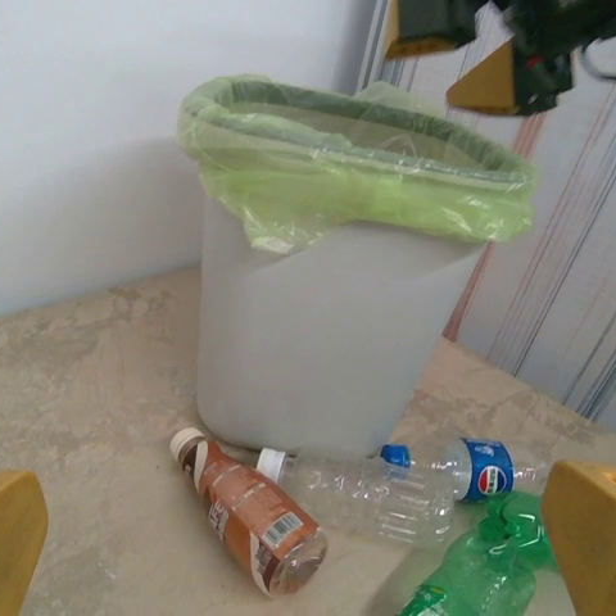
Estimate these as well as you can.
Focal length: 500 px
In this photo, which way must the squarish bottle at column 485, row 469 travel vertically to reach the green plastic bottle at column 485, row 576: up or down?
Answer: down
Taking the bin at column 354, row 208 as reference, does the squarish bottle at column 485, row 469 lie to the right or left of it in the picture?
Answer: right
With the squarish bottle at column 485, row 469 as the reference, is the bin at column 354, row 208 down or up on screen?
Answer: up
The bin at column 354, row 208 stays where it is. Does the green plastic bottle at column 485, row 576 need to be moved left or right to reach it?
Answer: left
